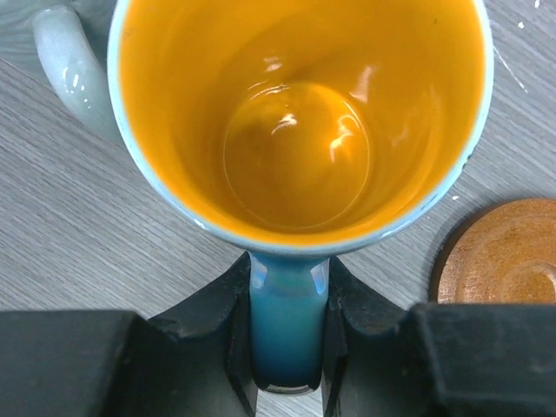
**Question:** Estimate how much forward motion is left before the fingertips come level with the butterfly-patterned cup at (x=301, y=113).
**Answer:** 48 millimetres

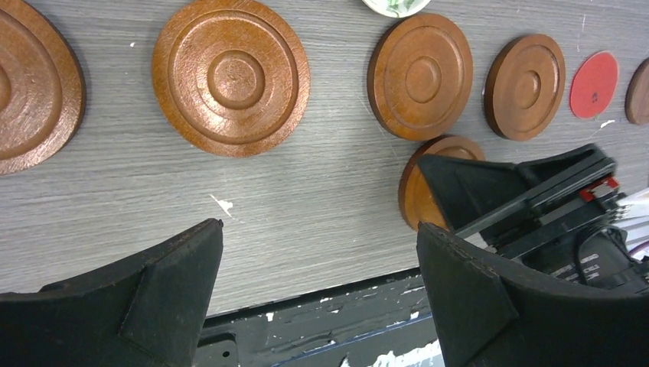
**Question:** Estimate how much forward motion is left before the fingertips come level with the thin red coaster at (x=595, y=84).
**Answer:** 273 millimetres

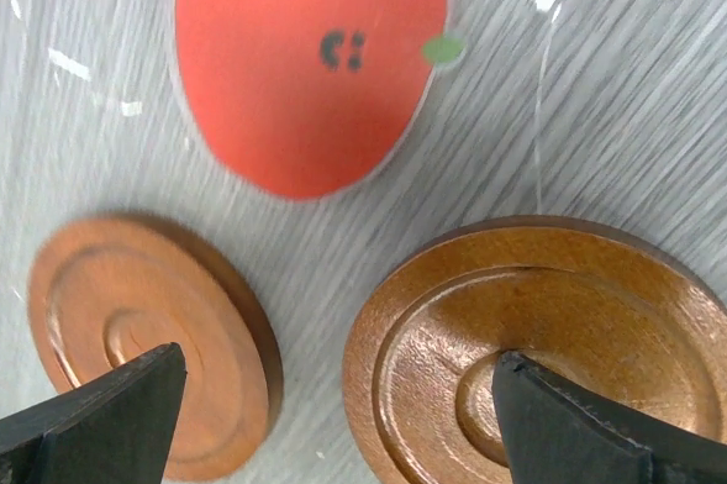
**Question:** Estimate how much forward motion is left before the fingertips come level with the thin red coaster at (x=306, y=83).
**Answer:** 56 millimetres

